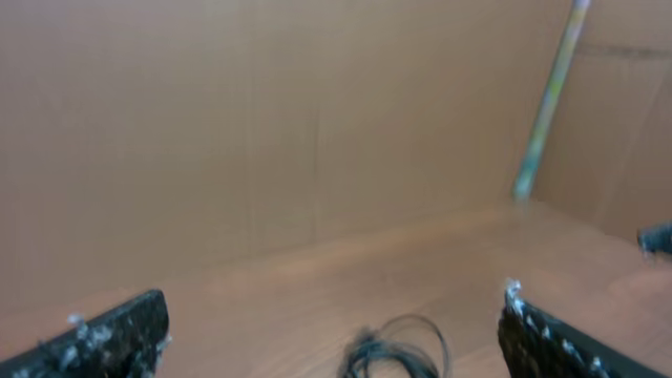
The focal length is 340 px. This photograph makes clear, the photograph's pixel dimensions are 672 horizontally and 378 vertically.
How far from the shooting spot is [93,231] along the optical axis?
1.850ft

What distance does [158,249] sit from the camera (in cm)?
62.4

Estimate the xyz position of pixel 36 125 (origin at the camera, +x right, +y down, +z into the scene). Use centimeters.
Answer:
(-42.7, -9.1, 47.8)

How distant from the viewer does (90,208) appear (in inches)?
21.63

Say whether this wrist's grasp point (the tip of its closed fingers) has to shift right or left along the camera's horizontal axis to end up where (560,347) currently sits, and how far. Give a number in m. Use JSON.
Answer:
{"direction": "right", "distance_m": 0.048}

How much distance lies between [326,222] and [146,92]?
0.432m

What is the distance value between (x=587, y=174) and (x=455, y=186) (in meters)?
0.372

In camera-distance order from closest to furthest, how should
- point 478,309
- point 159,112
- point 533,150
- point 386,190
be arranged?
point 159,112, point 478,309, point 386,190, point 533,150

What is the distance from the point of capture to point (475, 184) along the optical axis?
3.148ft

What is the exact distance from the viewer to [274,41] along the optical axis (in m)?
0.575

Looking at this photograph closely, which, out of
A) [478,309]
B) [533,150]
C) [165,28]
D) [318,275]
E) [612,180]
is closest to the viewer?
[165,28]

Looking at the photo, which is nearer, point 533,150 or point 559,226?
point 559,226

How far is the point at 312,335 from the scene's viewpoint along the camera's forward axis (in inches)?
21.80

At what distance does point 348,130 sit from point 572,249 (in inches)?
24.35

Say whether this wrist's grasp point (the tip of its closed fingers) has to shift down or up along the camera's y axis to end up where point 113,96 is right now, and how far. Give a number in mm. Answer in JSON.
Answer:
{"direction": "up", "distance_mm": 174}

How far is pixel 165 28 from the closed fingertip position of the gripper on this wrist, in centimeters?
55.1

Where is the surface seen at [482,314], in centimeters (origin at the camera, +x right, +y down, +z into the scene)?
(26.0, 22.4, 61.0)

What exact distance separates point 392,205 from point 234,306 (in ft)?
1.428

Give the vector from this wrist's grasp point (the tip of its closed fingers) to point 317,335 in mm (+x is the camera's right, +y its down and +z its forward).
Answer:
(-32, 203, 459)

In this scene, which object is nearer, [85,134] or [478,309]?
[85,134]

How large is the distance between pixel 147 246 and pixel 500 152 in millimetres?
894

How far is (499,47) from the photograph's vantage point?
0.800m

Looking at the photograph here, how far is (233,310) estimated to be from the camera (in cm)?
59.3

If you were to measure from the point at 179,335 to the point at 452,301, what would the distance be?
0.477 meters

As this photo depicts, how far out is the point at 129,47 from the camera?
49.1cm

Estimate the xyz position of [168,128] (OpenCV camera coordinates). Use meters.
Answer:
(-0.277, -0.100, 0.556)
